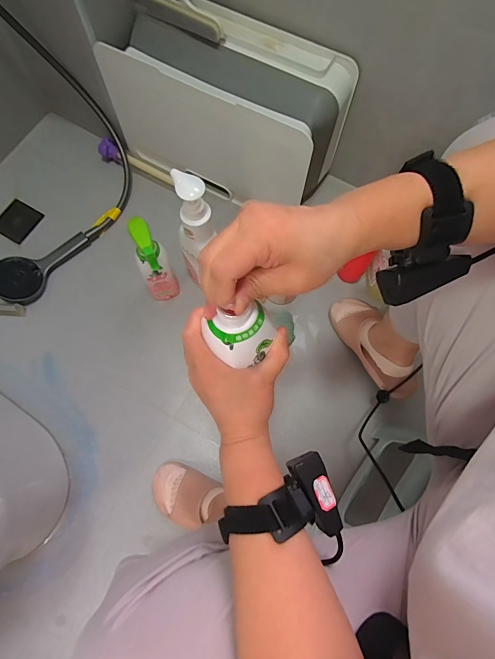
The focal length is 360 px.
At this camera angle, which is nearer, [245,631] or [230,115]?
[245,631]

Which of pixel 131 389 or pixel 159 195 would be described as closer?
pixel 131 389

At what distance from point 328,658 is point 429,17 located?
0.839 m

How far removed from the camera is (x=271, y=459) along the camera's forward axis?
301mm

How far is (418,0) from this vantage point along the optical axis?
591 mm

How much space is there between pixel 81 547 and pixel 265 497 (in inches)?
23.18

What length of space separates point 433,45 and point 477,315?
0.543m

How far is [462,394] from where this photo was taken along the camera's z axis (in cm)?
38.8

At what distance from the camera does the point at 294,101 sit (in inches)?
28.13

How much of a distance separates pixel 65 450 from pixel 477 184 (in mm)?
784

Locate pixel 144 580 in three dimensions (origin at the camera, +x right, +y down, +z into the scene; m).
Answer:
(-0.096, 0.233, 0.312)

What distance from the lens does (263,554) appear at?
0.854 feet

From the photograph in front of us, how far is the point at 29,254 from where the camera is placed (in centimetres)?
89.8

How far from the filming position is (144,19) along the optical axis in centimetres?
77.3

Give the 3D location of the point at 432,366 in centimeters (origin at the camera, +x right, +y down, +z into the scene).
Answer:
(22.0, 4.6, 43.0)

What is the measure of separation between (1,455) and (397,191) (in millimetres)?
553

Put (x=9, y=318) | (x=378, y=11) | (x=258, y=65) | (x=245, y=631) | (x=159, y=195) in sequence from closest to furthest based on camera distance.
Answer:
(x=245, y=631) → (x=378, y=11) → (x=258, y=65) → (x=9, y=318) → (x=159, y=195)

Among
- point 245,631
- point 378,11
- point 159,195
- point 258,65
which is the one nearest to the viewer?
point 245,631

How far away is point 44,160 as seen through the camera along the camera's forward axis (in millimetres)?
998

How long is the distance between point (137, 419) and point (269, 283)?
591 mm

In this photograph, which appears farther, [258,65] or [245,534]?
[258,65]

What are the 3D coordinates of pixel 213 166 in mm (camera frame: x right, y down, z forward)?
(-78, -370, 847)

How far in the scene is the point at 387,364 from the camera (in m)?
0.693
